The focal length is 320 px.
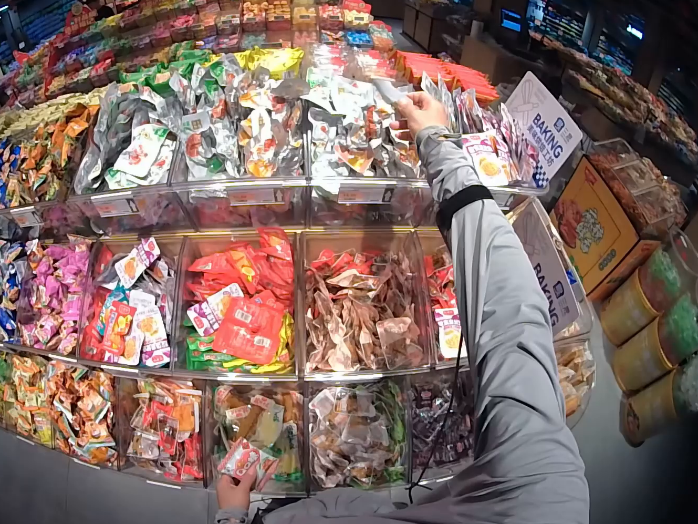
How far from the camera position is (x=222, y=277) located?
2.042 feet

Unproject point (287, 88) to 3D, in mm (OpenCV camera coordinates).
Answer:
(-102, -315, 521)

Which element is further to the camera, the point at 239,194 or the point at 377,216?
the point at 377,216

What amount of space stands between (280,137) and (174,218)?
30.8cm

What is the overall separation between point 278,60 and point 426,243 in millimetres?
539

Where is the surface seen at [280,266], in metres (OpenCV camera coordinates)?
(-0.137, 0.009, 0.637)

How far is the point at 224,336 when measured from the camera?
575 mm

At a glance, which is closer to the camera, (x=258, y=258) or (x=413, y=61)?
(x=258, y=258)

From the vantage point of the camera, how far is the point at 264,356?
0.605 metres

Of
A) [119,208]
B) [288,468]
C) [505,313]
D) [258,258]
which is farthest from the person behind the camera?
[288,468]

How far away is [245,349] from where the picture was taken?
23.02 inches

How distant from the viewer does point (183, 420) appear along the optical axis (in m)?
0.653

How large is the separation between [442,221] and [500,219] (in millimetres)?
80

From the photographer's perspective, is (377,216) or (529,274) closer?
(529,274)

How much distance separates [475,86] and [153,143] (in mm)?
771

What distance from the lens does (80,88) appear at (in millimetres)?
2112

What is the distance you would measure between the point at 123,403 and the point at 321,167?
764 millimetres

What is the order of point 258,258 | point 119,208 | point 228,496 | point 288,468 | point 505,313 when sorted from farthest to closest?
point 288,468 > point 258,258 > point 119,208 > point 228,496 > point 505,313

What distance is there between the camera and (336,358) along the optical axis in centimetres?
58.0

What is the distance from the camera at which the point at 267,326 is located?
620 mm

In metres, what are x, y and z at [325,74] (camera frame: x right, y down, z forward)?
(-0.036, -0.407, 0.617)

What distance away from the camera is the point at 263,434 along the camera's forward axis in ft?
2.372

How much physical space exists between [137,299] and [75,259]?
0.659 ft
